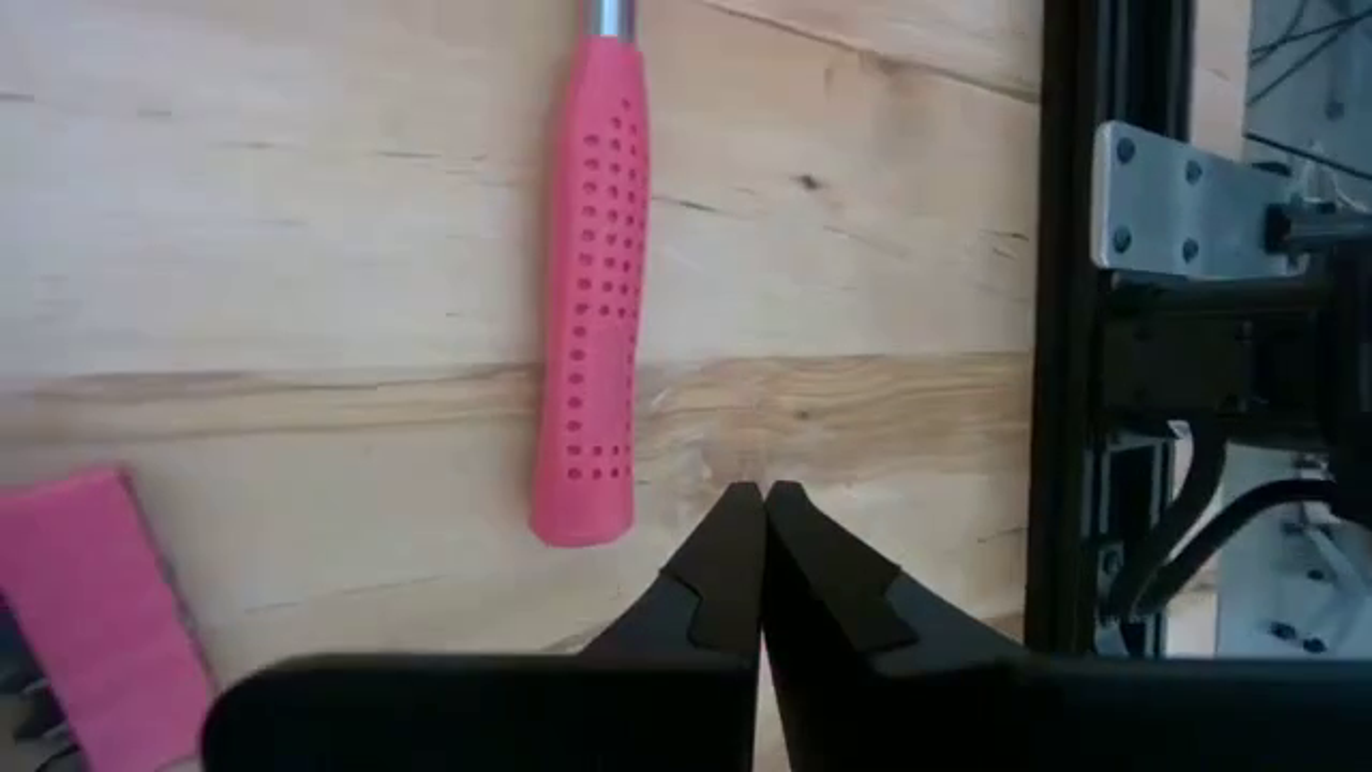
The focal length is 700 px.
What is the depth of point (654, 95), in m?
0.165
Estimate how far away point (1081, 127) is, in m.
0.242
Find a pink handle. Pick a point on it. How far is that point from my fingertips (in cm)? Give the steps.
Where the fingertips would meet: at (754, 508), depth ≈ 10.9 cm
Pink handle: at (590, 281), depth ≈ 14.9 cm
Ahead = object depth - fingertip depth = 14.9 - 10.9 = 4.0 cm
Right of the fingertips ≈ -3.1 cm
Down from the fingertips ≈ -4.2 cm
Straight-line distance = √(ahead² + right² + down²) = √(4.0² + (-3.1)² + (-4.2)²) = 6.6 cm
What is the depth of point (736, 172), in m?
0.180
